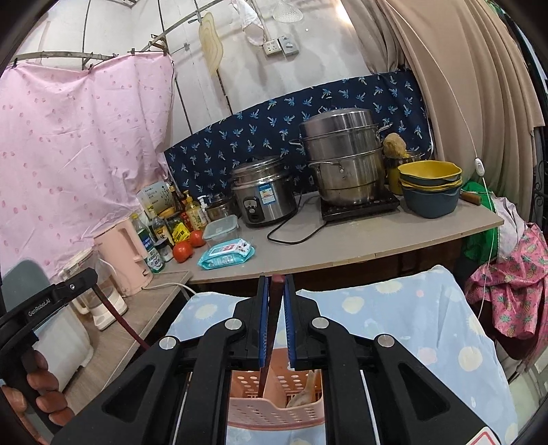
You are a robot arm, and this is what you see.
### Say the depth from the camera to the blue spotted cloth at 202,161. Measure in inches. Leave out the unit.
43.2

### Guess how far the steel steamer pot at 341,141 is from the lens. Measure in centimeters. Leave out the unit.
59.5

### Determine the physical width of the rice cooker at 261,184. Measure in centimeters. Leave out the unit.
23.7

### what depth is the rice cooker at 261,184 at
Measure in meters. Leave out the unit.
0.793

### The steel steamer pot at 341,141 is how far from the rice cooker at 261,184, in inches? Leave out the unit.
13.4

